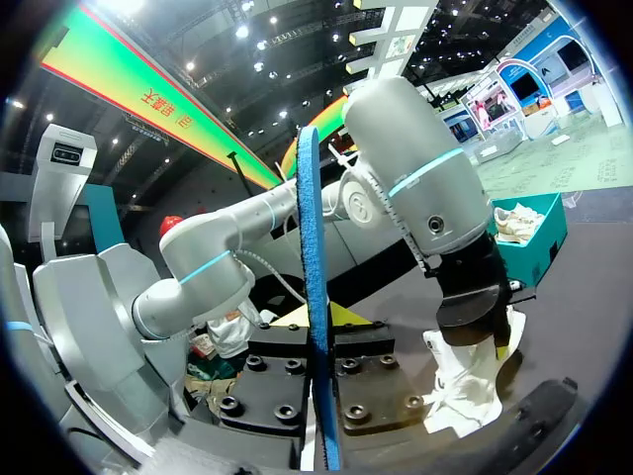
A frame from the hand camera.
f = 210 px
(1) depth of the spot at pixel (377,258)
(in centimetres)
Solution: 266.0
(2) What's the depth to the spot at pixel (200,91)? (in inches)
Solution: 148.9
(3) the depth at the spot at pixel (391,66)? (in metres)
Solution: 5.128
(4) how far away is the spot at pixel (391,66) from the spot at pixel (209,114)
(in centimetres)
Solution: 586.1
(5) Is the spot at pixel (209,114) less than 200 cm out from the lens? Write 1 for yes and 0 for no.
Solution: 0
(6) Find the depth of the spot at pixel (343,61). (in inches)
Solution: 189.5
